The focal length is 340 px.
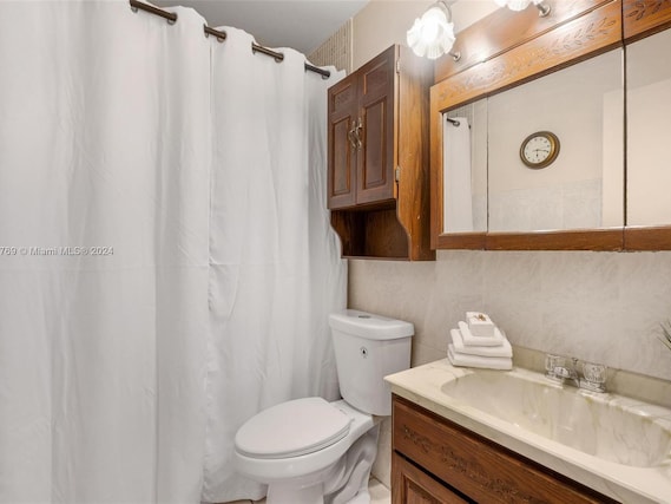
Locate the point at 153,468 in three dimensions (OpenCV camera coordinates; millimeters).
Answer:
(-739, 880, 1403)

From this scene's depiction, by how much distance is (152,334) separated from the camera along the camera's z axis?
1388mm

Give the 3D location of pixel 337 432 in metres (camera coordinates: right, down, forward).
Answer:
(0.01, 0.69, 1.31)

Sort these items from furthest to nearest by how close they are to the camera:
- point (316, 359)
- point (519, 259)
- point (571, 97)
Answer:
point (316, 359)
point (519, 259)
point (571, 97)

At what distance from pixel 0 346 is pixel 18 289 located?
0.19 meters

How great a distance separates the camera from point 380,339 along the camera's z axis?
4.58ft

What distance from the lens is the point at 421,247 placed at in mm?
1305

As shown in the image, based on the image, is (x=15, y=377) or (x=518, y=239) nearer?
(x=518, y=239)

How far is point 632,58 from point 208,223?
4.77 ft

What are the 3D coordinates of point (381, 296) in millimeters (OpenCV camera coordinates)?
(228, 221, 1681)

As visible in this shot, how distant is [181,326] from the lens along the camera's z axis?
1.43 m

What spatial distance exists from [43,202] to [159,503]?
4.16 feet

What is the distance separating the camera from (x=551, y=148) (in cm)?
95

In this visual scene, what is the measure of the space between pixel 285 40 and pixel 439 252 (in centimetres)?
162

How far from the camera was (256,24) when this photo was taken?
192cm

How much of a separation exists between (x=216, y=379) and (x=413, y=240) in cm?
107

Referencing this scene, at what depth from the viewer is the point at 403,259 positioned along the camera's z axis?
139cm

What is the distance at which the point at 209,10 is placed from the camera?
181 centimetres

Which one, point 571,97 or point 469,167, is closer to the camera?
point 571,97

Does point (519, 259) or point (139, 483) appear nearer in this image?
point (519, 259)

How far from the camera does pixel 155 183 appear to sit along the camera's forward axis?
1.41m

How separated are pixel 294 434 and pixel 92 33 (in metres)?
1.68

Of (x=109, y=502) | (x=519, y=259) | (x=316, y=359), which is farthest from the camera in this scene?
(x=316, y=359)
